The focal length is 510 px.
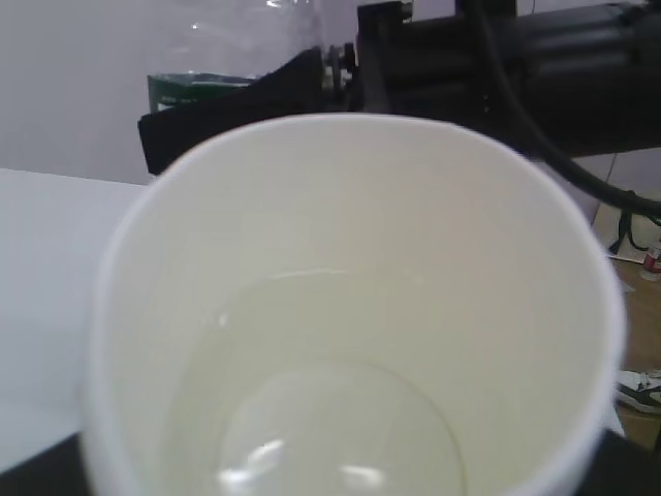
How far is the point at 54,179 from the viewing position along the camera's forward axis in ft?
1.721

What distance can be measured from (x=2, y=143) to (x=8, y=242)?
28.4cm

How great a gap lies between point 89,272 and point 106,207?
4.36 inches

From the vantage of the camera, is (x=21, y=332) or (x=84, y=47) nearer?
(x=21, y=332)

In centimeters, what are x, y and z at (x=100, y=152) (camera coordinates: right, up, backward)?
(-35.7, 12.2, -79.5)

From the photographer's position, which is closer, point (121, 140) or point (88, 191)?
point (88, 191)

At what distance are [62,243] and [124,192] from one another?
102 mm

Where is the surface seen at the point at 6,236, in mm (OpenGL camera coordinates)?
(-264, -4, -418)

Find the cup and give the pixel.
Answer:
(351, 309)

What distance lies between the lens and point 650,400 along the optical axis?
1328mm

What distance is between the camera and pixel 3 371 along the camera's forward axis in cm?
28.9

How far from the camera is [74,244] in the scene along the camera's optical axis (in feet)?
1.356

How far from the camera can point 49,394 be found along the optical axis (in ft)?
0.908

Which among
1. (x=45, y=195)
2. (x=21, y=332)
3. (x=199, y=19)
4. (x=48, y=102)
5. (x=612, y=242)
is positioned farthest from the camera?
(x=612, y=242)

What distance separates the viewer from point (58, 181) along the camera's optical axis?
52.0cm

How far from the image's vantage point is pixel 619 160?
1.895 metres

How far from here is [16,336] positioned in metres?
0.315

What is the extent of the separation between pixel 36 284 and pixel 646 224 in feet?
6.988
